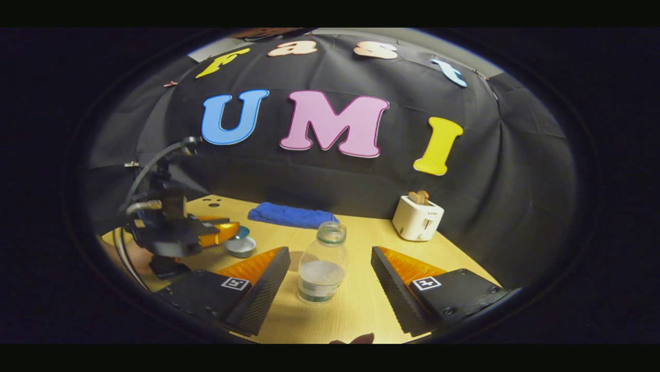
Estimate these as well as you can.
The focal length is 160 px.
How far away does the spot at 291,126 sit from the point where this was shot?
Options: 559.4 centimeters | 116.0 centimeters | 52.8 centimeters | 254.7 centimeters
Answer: 52.8 centimeters
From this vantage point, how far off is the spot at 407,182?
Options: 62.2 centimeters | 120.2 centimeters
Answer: 62.2 centimeters
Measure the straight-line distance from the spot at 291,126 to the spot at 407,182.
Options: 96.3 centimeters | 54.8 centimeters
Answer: 54.8 centimeters
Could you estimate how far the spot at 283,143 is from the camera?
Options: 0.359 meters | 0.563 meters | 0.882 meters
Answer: 0.563 meters
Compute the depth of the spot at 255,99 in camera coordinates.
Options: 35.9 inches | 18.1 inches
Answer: 18.1 inches
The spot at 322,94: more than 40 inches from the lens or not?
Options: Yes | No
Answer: No
